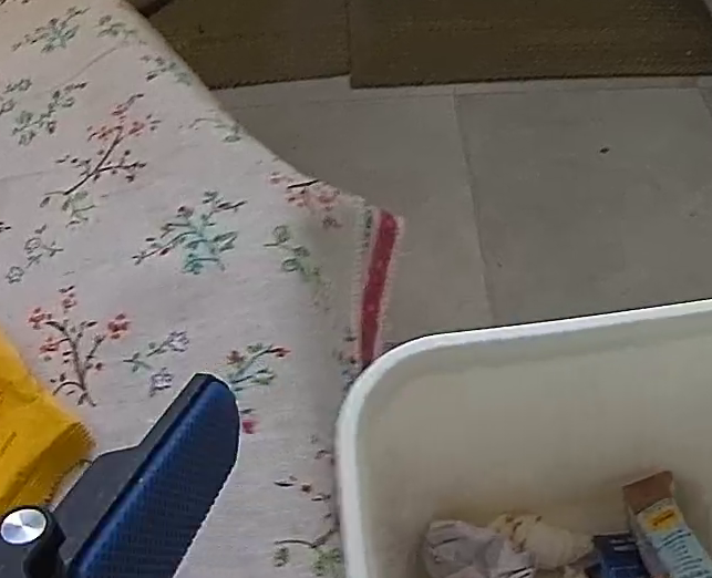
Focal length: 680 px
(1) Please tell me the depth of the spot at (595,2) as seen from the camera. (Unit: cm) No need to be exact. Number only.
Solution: 79
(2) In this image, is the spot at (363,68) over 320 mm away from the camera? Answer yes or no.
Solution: yes
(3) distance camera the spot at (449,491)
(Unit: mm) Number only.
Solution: 400
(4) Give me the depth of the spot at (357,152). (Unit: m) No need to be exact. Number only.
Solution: 0.69
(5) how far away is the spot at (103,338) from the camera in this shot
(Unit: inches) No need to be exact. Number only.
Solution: 11
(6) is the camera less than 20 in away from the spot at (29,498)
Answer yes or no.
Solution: yes
